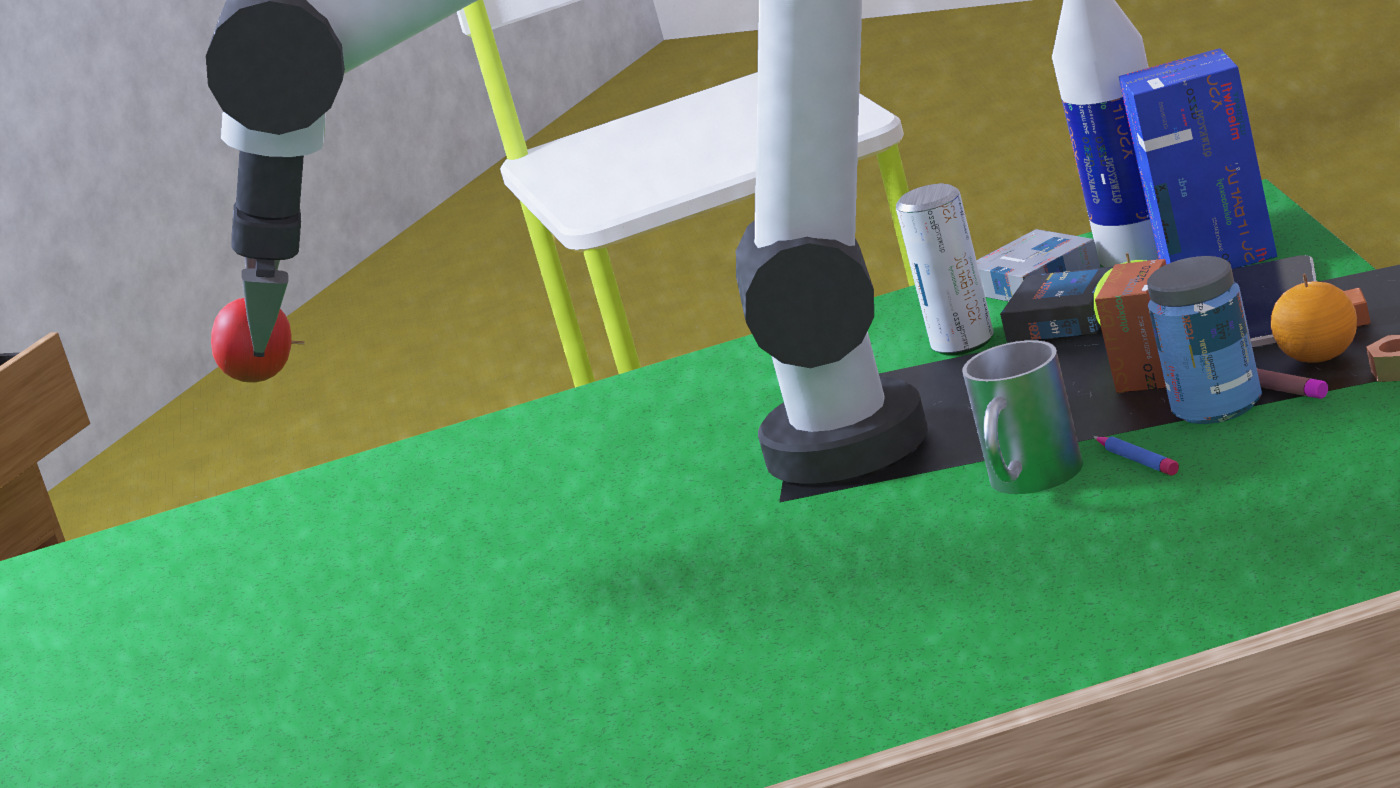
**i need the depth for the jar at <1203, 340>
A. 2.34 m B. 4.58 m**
A.

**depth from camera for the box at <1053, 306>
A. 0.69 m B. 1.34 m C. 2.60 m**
C.

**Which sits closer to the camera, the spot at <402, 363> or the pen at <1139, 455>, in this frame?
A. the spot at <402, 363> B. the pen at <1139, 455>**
B.

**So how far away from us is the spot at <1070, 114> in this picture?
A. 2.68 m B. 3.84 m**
A.

